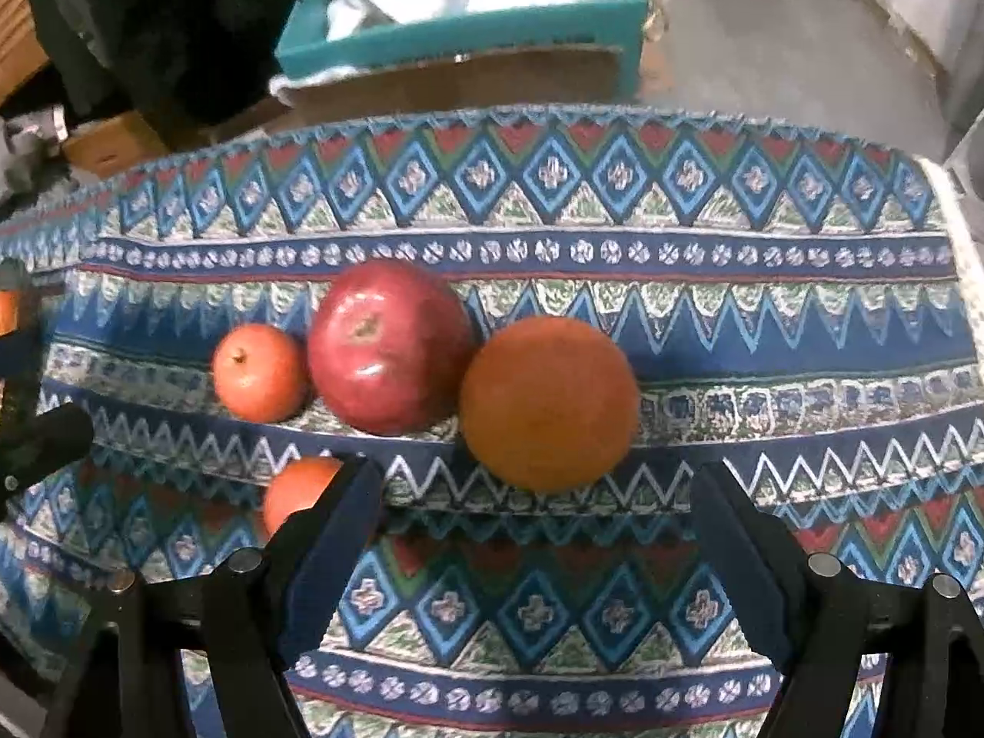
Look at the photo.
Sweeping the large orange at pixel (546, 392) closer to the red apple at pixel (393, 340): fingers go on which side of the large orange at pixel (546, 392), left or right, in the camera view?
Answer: Right.
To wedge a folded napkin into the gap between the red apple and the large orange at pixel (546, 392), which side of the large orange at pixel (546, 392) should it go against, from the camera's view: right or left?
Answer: Left.
